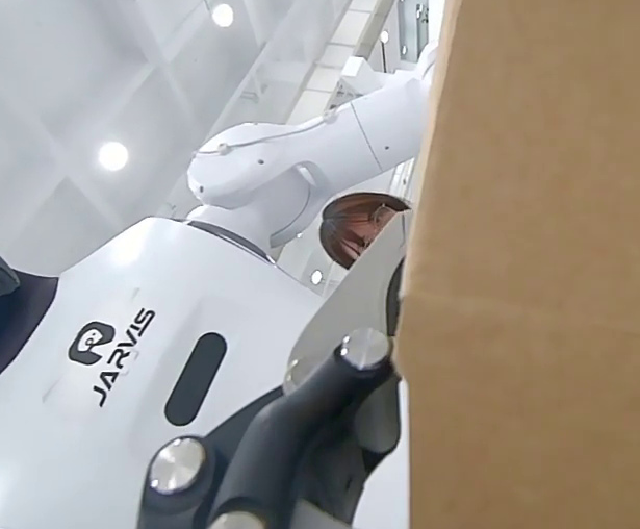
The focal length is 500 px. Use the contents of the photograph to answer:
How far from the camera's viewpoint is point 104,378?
15.58 inches

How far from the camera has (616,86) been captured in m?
0.064

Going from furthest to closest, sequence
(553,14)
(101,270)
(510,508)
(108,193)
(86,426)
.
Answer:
(108,193)
(101,270)
(86,426)
(553,14)
(510,508)

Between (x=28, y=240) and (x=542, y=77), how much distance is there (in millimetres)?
4958

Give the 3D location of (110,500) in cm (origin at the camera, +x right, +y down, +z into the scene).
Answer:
(-14.3, 16.1, 39.0)

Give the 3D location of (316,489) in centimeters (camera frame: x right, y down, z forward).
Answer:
(-0.1, 3.2, 7.5)

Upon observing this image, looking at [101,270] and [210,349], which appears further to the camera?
[101,270]

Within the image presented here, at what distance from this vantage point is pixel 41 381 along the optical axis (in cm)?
41.2

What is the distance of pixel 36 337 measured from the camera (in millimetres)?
441

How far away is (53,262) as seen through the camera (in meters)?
4.620

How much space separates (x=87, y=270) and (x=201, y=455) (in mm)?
451

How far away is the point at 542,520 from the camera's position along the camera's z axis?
50 millimetres

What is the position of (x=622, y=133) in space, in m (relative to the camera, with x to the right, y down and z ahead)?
(0.040, -0.018, 0.060)

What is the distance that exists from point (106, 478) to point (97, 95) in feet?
15.789

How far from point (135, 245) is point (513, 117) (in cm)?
47.0

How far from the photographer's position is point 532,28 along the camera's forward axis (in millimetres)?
73

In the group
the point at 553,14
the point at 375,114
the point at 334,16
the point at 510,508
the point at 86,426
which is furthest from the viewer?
the point at 334,16

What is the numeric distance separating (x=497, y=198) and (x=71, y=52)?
5.007 m

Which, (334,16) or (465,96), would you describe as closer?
(465,96)

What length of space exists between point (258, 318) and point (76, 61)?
4.689 metres

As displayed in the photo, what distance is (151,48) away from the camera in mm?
4619

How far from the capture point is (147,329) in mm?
410

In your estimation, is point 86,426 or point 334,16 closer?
point 86,426
